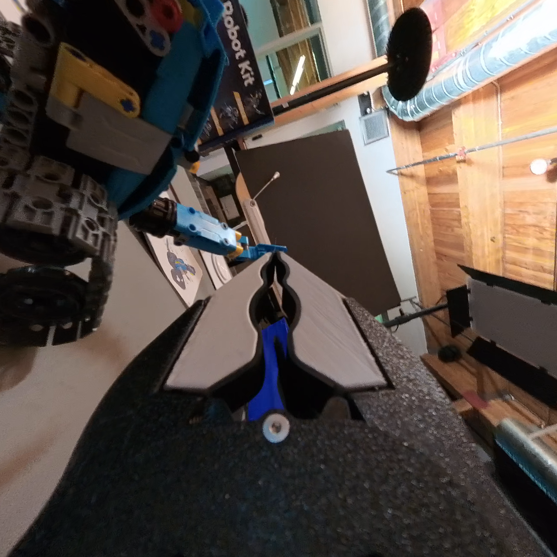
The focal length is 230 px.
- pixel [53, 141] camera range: 0.09 meters
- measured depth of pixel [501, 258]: 2.91 meters
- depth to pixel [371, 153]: 3.64 meters
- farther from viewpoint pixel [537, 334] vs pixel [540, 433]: Pixel [540, 433]
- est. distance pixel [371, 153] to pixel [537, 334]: 3.81 meters
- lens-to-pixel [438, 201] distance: 3.63 meters
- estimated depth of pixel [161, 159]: 0.12 meters
